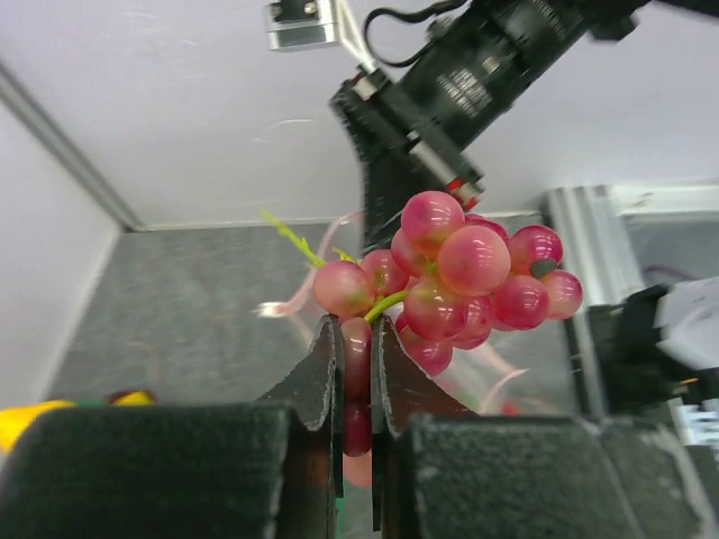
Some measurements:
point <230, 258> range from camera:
27.5 in.
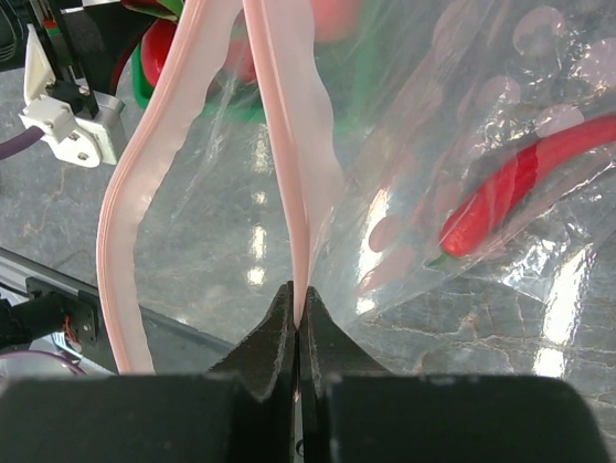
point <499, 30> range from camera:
11.8 in.
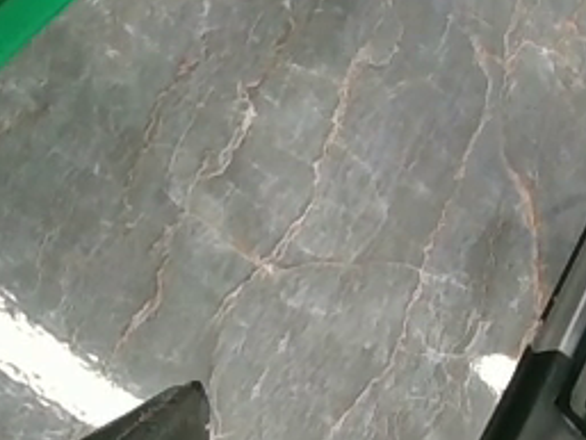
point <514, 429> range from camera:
16.7 in.
